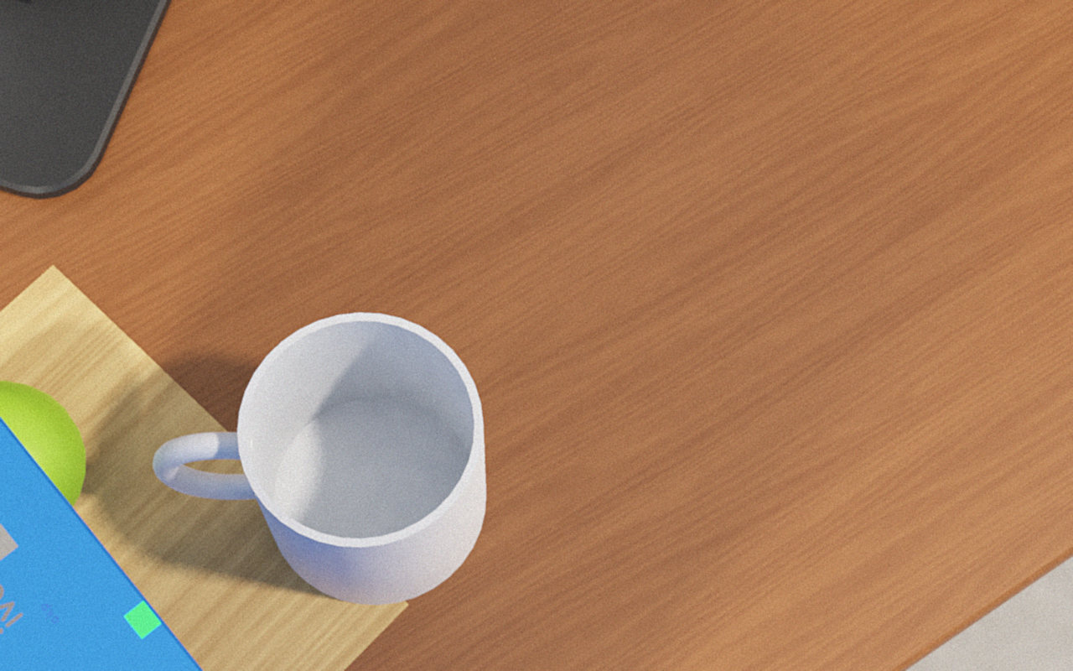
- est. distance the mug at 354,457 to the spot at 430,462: 31mm.
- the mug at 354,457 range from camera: 801mm.
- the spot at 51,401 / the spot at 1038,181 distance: 420mm.
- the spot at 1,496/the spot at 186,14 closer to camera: The spot at 1,496.
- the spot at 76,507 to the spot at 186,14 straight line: 226mm.
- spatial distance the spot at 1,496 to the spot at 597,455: 365mm.
